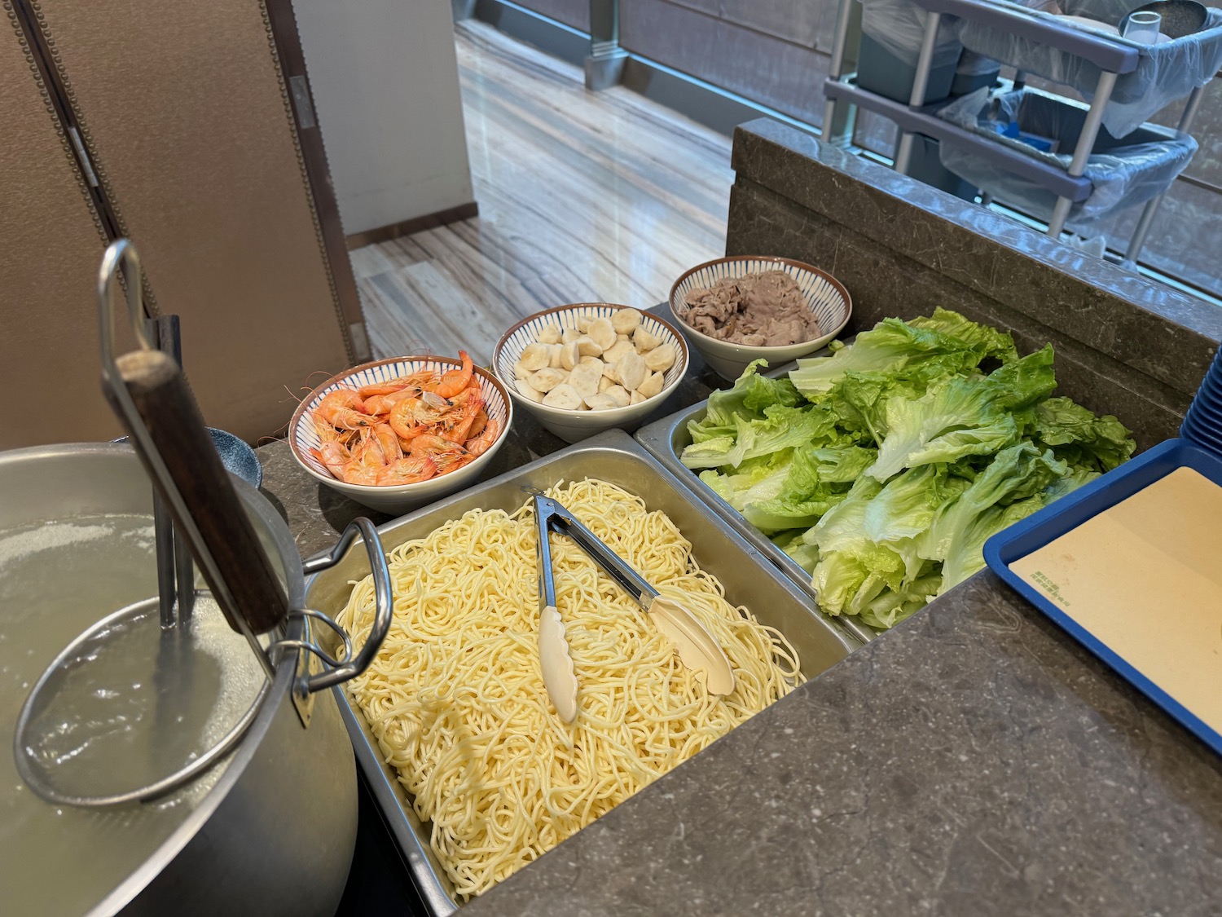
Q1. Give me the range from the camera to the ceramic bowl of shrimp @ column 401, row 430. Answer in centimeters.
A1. 81.5 cm.

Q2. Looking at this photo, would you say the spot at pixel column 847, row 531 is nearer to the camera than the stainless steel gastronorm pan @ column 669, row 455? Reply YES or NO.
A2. YES.

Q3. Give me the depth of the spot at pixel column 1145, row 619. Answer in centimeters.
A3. 56.7 cm.

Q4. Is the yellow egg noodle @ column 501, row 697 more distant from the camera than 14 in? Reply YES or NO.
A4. YES.

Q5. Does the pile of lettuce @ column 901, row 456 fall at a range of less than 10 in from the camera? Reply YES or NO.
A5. NO.

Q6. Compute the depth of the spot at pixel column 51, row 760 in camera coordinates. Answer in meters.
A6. 0.497 m.

